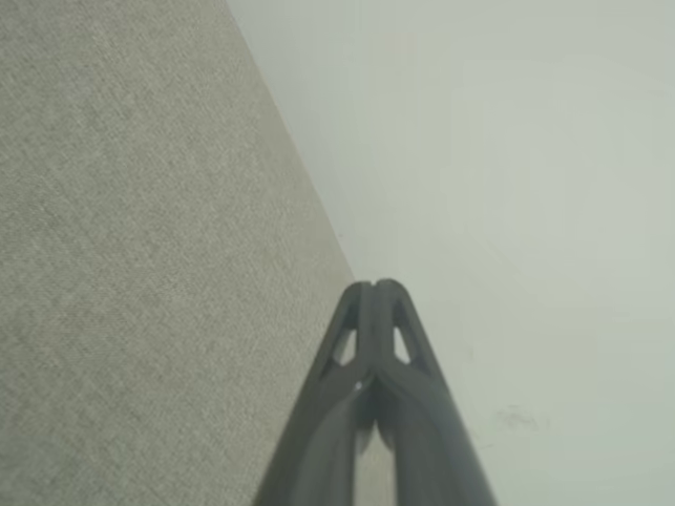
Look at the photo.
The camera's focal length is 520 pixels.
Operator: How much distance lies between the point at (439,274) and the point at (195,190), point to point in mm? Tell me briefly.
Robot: ~502 millimeters
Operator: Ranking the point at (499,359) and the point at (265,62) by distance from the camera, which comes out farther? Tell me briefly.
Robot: The point at (499,359).
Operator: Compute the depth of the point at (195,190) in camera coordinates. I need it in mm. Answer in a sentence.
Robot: It's 276 millimeters away.
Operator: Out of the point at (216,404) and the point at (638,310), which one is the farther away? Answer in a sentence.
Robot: The point at (638,310) is the farther one.
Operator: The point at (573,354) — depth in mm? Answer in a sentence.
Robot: Its depth is about 775 millimeters.
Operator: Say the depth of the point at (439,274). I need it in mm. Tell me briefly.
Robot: About 725 millimeters.
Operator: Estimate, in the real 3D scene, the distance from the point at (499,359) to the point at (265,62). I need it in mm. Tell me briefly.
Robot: roughly 550 millimeters
